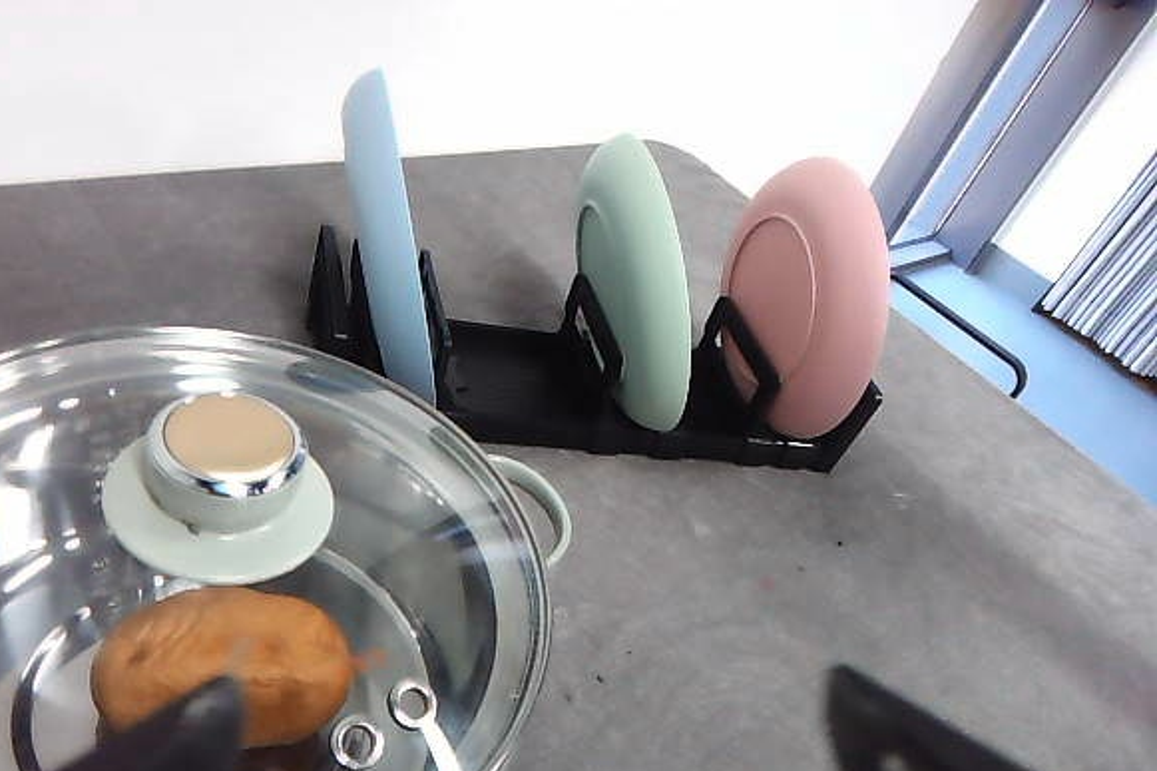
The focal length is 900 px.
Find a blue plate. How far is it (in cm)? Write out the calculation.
Position in the image: (375, 178)
Edge pixels: (358, 244), (413, 235)
Apparent span = √((413 - 358)² + (244 - 235)²) = 56 px
Real span ≈ 3.1 cm
Depth = focal length × real span / apparent span = 900 × 3.1 / 56 = 49.8 cm
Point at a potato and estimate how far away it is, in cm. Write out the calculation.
Position in the image: (287, 652)
Edge pixels: (100, 649), (351, 680)
Apparent span = √((351 - 100)² + (680 - 649)²) = 253 px
Real span ≈ 9.2 cm
Depth = focal length × real span / apparent span = 900 × 9.2 / 253 = 32.7 cm
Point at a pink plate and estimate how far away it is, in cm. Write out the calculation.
Position in the image: (805, 269)
Edge pixels: (775, 176), (854, 406)
Apparent span = √((854 - 775)² + (406 - 176)²) = 243 px
Real span ≈ 17.4 cm
Depth = focal length × real span / apparent span = 900 × 17.4 / 243 = 64.4 cm
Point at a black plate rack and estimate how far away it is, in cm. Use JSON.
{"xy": [512, 387], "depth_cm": 66.8}
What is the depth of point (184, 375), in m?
0.382
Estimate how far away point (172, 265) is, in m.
0.656
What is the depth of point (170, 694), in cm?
32.8
